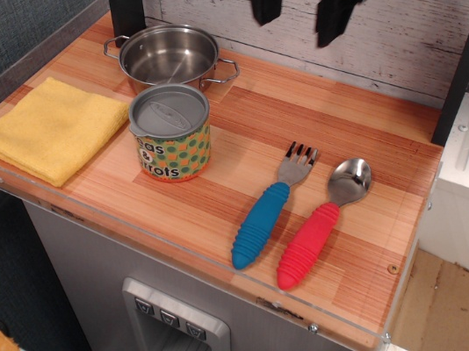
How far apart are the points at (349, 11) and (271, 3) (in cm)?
6.2
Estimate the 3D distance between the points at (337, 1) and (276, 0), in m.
0.072
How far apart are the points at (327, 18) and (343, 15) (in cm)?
2.5
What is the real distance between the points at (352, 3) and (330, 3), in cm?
2.5
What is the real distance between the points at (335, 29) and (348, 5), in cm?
1.8
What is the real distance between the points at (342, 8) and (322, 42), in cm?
3.2
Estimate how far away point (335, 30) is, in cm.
37.5
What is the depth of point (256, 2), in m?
0.404
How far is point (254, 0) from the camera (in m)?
0.405
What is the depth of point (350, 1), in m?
0.361
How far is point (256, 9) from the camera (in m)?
0.409
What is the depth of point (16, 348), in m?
0.262
